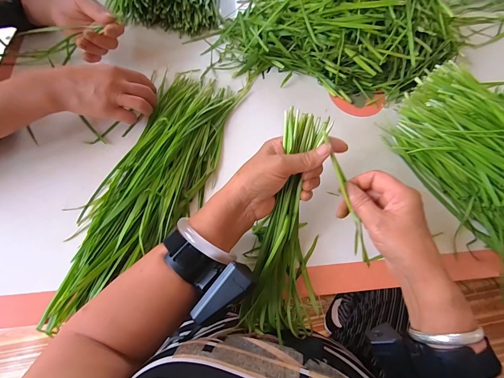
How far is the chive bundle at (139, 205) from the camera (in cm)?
37.1
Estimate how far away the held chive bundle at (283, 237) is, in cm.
32.6
